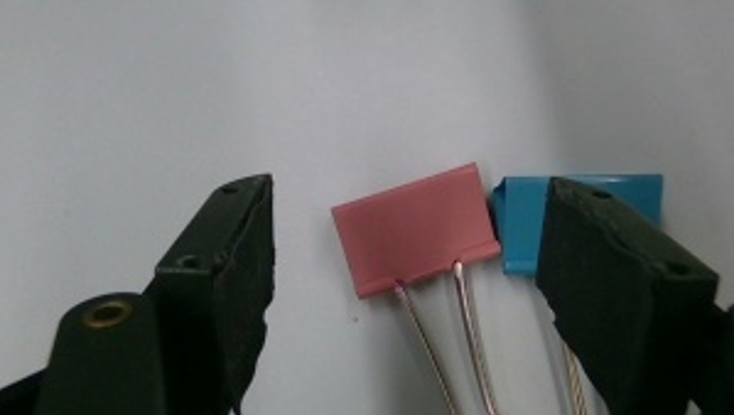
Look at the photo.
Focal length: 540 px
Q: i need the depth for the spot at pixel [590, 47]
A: Looks like 0.175 m.
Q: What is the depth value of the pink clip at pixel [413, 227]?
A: Approximately 0.142 m.
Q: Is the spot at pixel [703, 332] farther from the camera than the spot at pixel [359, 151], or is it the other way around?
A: The spot at pixel [359, 151], I'd say.
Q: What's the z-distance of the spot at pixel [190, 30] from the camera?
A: I'd say 0.182 m.
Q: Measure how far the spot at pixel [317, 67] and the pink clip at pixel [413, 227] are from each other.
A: Just about 0.069 m.
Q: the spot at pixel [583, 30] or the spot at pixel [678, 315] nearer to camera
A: It's the spot at pixel [678, 315].
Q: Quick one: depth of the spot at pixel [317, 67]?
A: It's roughly 0.177 m from the lens.
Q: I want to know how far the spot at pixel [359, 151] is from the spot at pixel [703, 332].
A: Best guess: 0.114 m.
